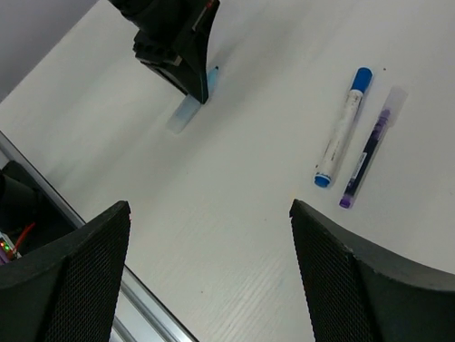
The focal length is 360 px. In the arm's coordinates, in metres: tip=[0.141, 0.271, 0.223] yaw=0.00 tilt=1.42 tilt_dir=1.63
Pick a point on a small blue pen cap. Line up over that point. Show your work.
Small blue pen cap: pixel (363, 75)
Going straight down, the gripper lands at: (296, 294)
Error right in the picture ≈ 0.103 m
Error up in the picture ≈ 0.213 m
Picture right, in the arm's axes = (cos(yaw), sin(yaw)) = (cos(0.00), sin(0.00)) = (1.000, 0.000)
Picture up, in the arm's axes = (-sin(yaw), cos(yaw)) = (0.000, 1.000)
Move = error right · picture right + error up · picture up = 0.103 · (1.000, 0.000) + 0.213 · (0.000, 1.000) = (0.103, 0.213) m
Goal = tip + move = (0.141, 0.271) + (0.103, 0.213) = (0.244, 0.484) m
Distance to move = √(0.103² + 0.213²) = 0.237 m
Lined up to begin with (within 0.02 m)? 0.237 ≥ 0.02, so no
